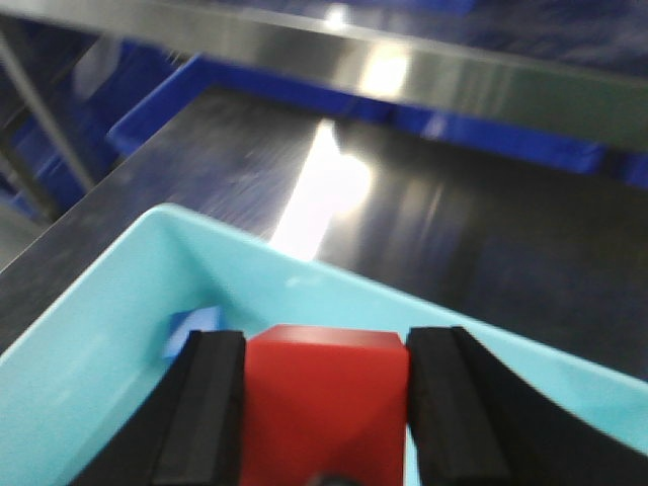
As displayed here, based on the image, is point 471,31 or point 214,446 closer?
point 214,446

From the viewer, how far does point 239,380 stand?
0.320ft

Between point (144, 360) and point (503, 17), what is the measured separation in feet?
1.450

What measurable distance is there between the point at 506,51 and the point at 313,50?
6.95 inches

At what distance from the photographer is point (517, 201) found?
454mm

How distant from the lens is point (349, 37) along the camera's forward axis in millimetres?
461

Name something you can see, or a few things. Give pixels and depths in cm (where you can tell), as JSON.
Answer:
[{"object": "small blue cube", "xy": [188, 329]}, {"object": "red cube", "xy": [322, 405], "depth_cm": 10.3}, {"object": "teal bin", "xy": [96, 348], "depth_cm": 31.7}]

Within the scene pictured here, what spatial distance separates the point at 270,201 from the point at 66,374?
0.790ft

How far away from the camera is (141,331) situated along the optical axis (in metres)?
0.344

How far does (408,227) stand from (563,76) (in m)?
0.171

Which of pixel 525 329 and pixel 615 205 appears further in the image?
pixel 615 205

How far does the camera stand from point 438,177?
48.8 cm

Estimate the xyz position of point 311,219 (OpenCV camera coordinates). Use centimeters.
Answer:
(-1.1, -0.7, 47.0)

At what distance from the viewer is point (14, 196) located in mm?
1316

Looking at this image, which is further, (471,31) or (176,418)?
(471,31)

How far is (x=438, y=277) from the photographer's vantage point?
409 millimetres

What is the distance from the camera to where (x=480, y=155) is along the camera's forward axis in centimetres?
50.1

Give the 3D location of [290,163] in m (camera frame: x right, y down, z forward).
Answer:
(-0.035, -0.066, 0.523)
